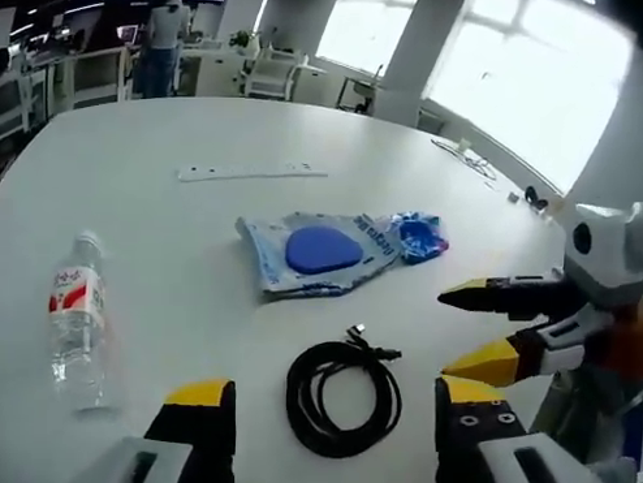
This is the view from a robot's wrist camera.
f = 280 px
Question: What's the camera depth reading for point (389, 426)? A rough figure will do.
Answer: 20 cm.

Question: What depth does the camera see point (392, 275) at? A rough figure will do.
Answer: 37 cm.

Question: Point (434, 236): more than 83 cm from the lens or not?
Answer: No.

Question: Estimate the distance from the camera to point (395, 430). A rough figure will do.
Answer: 20 cm.

Question: Give me the range from the camera to point (221, 348). A rough figure will do.
Answer: 22 cm.

Question: Tell me the distance between the camera and point (409, 190). A rough figure will do.
Answer: 63 cm.

Question: What's the distance to point (484, 339) from the camera position? A rough figure will do.
Answer: 33 cm.

Question: Could you work out the distance between point (434, 236) and point (409, 190)? A rough figure will do.
Answer: 20 cm.

